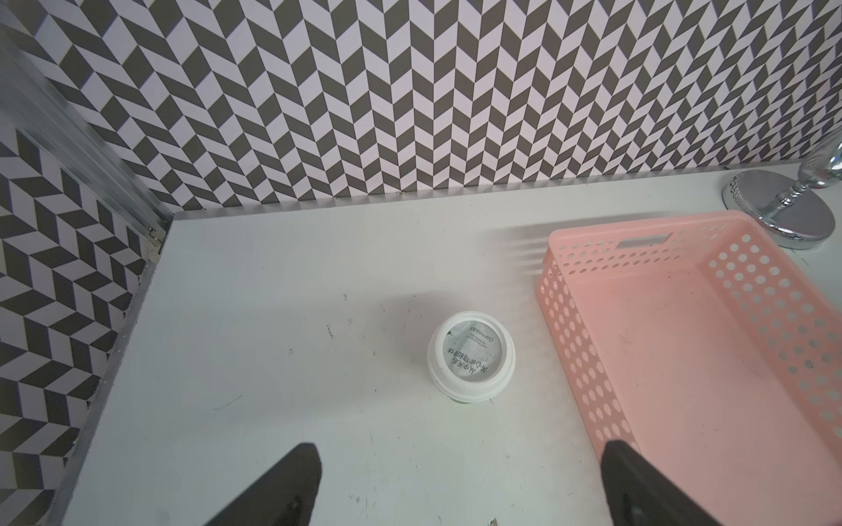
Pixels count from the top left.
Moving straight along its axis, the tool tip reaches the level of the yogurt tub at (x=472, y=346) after one hundred thirty-eight millimetres.
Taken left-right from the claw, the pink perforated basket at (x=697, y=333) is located three hundred millimetres to the right.
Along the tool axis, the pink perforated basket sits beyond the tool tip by two hundred twenty-three millimetres.
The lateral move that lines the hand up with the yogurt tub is twenty-four millimetres to the right.
